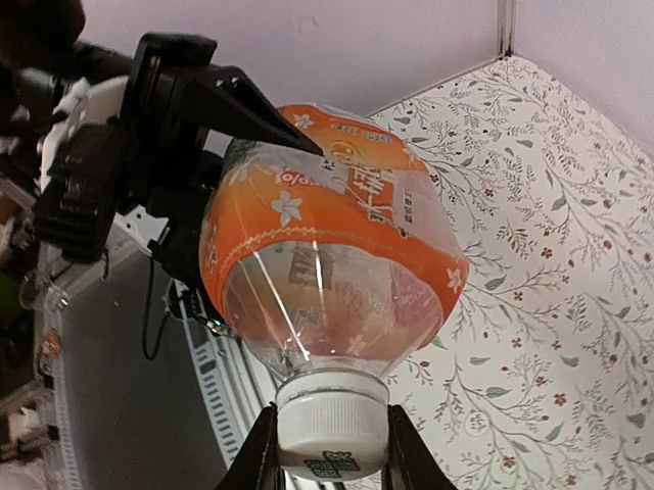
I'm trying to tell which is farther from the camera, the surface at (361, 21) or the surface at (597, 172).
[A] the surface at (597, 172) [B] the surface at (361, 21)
B
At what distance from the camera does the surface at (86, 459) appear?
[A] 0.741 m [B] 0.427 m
B
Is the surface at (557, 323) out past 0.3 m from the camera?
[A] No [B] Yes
B
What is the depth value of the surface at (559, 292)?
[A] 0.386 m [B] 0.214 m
A
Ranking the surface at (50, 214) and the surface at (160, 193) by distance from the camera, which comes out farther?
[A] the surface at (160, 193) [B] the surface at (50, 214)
A
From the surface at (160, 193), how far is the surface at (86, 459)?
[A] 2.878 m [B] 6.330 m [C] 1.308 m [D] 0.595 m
D
